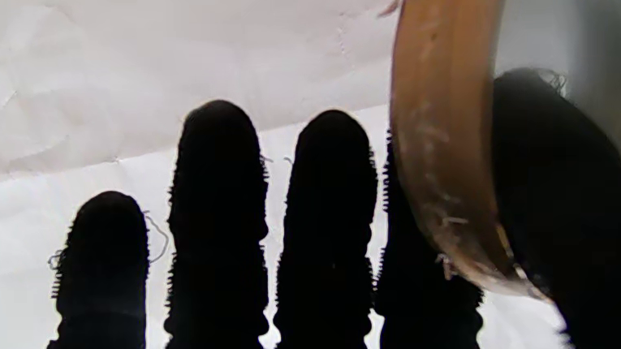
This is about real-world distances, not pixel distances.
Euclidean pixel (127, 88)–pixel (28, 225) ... 94 millimetres
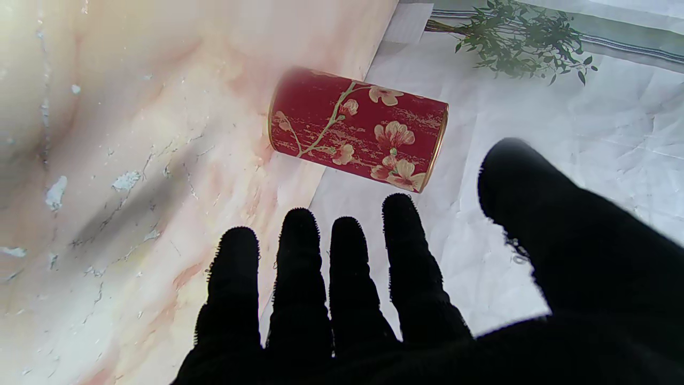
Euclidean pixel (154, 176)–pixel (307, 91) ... 170 millimetres
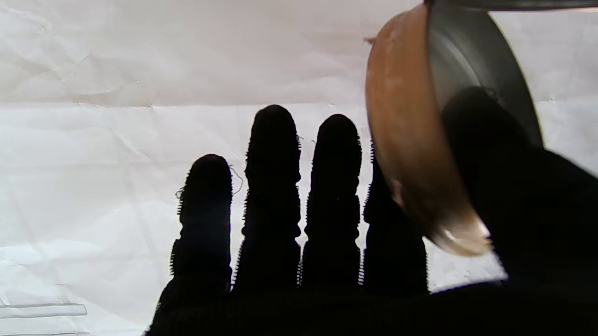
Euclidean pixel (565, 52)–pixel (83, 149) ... 529 millimetres
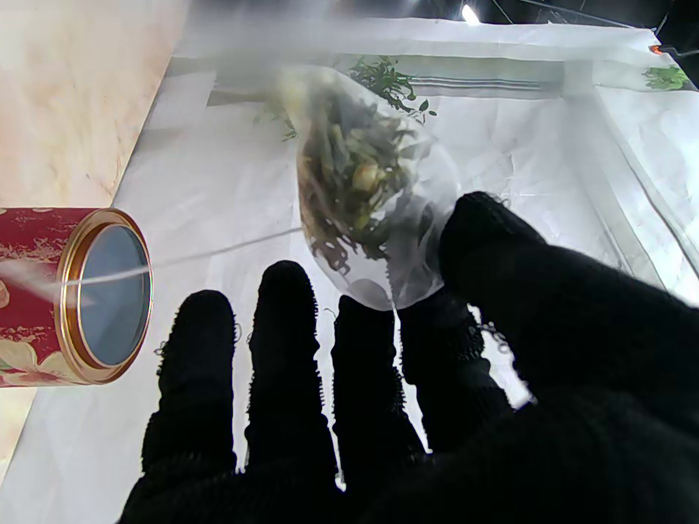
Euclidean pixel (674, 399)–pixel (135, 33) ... 885 millimetres
